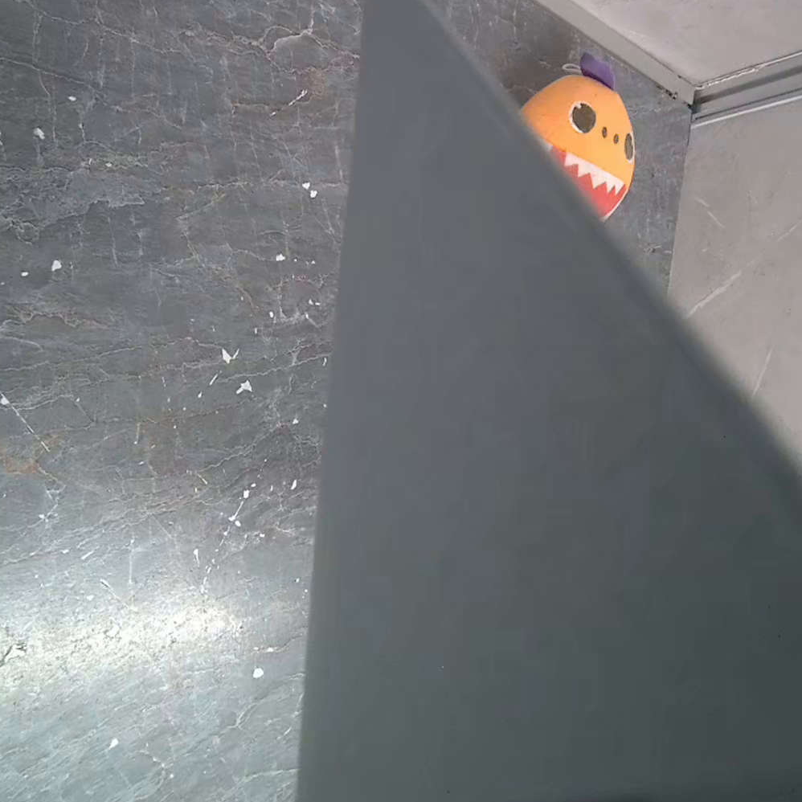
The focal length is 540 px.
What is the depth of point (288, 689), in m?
0.419
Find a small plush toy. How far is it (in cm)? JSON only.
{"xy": [577, 113], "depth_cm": 42.3}
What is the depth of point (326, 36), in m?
0.394
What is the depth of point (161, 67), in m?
0.337
